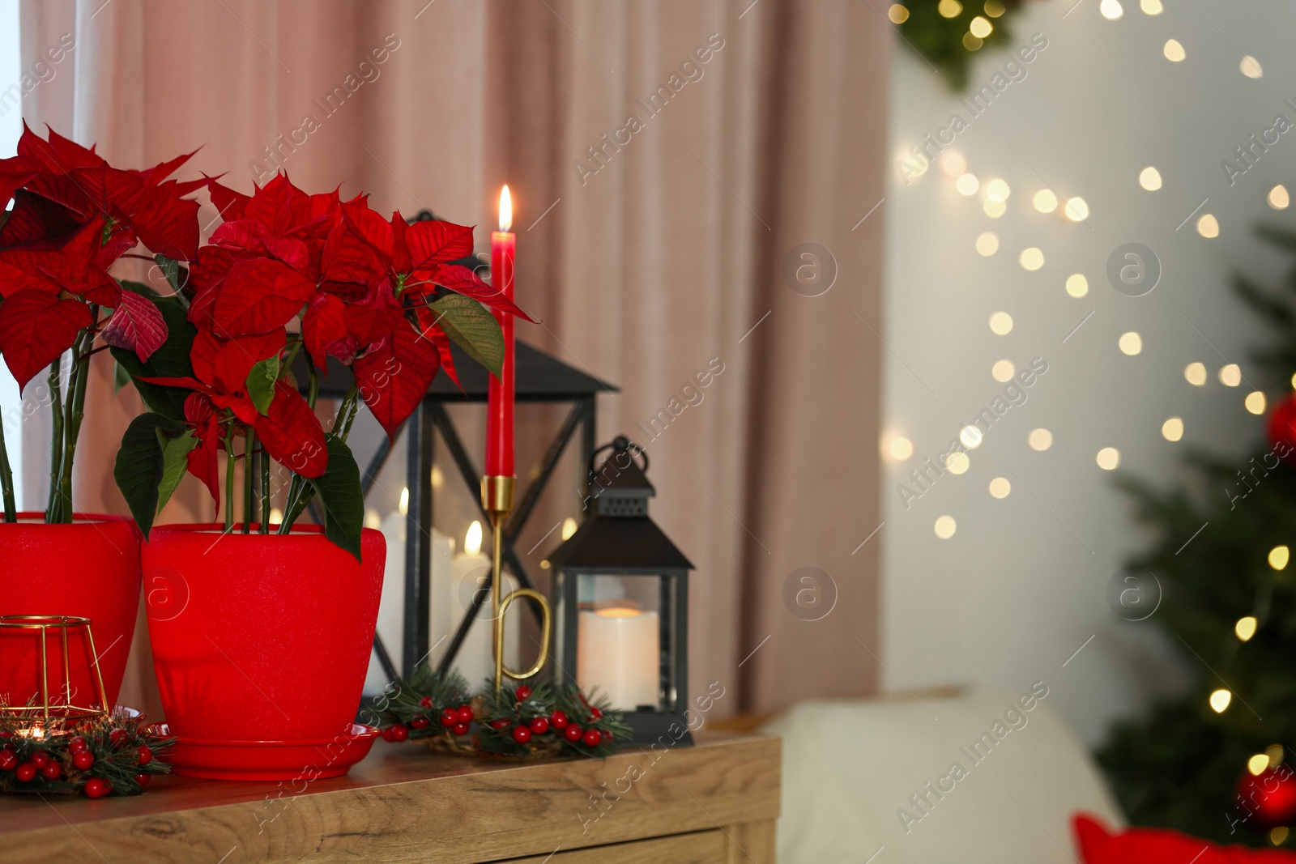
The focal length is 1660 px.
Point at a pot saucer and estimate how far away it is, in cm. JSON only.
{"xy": [270, 757], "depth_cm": 107.9}
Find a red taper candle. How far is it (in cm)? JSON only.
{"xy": [505, 381], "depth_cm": 124.7}
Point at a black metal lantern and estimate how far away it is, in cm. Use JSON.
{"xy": [624, 600], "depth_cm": 129.7}
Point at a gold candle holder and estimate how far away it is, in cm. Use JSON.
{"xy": [500, 602], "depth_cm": 124.3}
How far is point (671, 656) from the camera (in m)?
1.305
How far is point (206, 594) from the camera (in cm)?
107.0
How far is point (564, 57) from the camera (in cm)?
163.9
